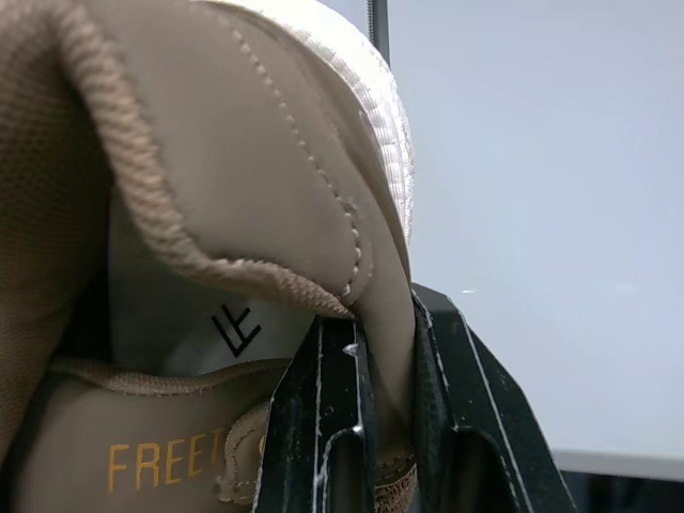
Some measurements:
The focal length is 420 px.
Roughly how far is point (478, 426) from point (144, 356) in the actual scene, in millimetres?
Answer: 92 mm.
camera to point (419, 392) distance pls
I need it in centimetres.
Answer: 7.3 cm.
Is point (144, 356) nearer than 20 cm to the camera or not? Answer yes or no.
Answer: Yes.
